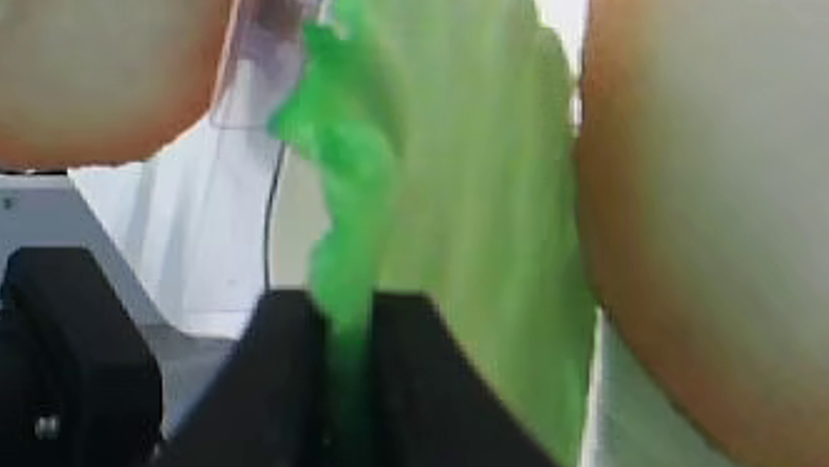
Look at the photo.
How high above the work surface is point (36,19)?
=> 6.6 centimetres.
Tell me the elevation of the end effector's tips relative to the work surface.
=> 9.2 centimetres.
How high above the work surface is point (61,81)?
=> 5.9 centimetres.
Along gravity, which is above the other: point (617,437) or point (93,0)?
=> Point (93,0).
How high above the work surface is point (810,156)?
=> 1.9 centimetres.
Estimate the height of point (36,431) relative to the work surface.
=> 2.5 centimetres.
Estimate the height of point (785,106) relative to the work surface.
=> 1.9 centimetres.
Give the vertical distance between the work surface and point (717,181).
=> 1.9 centimetres.
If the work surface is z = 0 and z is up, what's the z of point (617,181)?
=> 2.0 centimetres.
